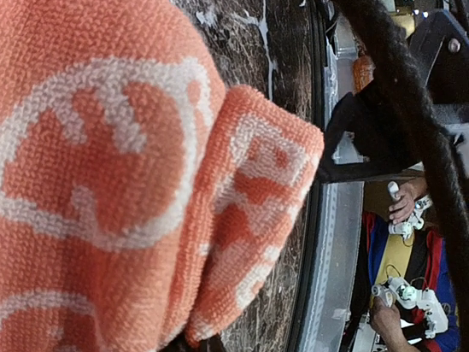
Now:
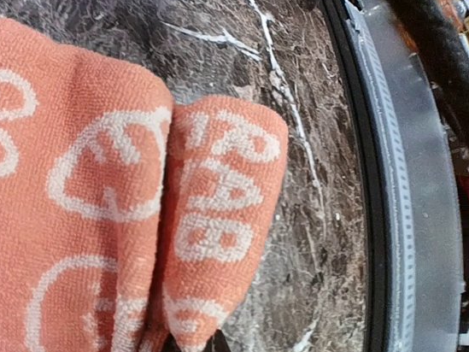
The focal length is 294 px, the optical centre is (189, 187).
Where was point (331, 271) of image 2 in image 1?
[265, 339]
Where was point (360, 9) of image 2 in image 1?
[335, 53]
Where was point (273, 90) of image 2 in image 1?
hidden
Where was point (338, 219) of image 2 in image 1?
[280, 291]
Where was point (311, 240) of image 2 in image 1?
[258, 318]
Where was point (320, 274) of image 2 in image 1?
[258, 345]
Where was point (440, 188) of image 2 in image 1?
[351, 234]
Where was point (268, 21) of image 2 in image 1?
[273, 72]
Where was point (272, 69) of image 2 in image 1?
hidden
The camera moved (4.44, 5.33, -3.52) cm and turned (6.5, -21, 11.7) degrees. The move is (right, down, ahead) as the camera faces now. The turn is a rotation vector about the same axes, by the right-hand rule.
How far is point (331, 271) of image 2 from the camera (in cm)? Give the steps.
Match in image 1: (265, 339)
Lens distortion: too large to triangulate
Depth by eye: about 17.5 cm
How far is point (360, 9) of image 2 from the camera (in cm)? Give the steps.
Match in image 1: (335, 53)
Lens distortion: too large to triangulate
Depth by eye: about 34.2 cm
